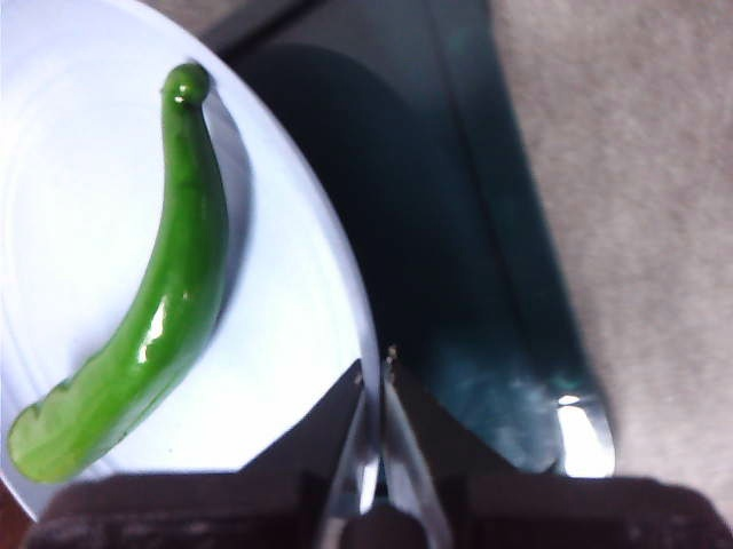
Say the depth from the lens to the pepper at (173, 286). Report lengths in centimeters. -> Close to 14.5 cm.
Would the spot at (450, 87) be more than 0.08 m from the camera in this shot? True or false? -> True.
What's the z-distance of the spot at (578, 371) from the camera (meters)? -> I'd estimate 0.130 m.
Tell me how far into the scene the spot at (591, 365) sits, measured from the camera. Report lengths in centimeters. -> I'd estimate 13.1 cm.
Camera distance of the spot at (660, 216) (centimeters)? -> Somewhere near 12.0 cm.
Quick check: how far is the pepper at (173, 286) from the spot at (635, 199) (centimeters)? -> About 12.2 cm apart.
